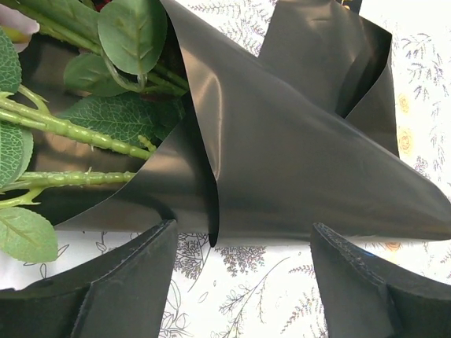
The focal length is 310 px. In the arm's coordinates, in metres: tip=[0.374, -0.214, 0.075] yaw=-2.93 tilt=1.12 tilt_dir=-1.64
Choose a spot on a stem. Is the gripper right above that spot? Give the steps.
Stem: pixel (32, 118)
Spot straight below the gripper: (240, 229)
Offset right in the picture ≈ -0.091 m
Offset up in the picture ≈ 0.044 m
Picture right, in the arm's axes = (cos(yaw), sin(yaw)) = (cos(-2.93), sin(-2.93)) = (-0.978, -0.210)
Picture up, in the arm's axes = (-sin(yaw), cos(yaw)) = (0.210, -0.978)
Move = offset right · picture right + offset up · picture up = -0.091 · (-0.978, -0.210) + 0.044 · (0.210, -0.978) = (0.098, -0.024) m
New position = tip + move = (0.374, -0.214) + (0.098, -0.024) = (0.472, -0.238) m
Distance to move = √(0.098² + (-0.024)²) = 0.101 m
Lined up (within 0.02 m)? 0.101 ≥ 0.02, so no
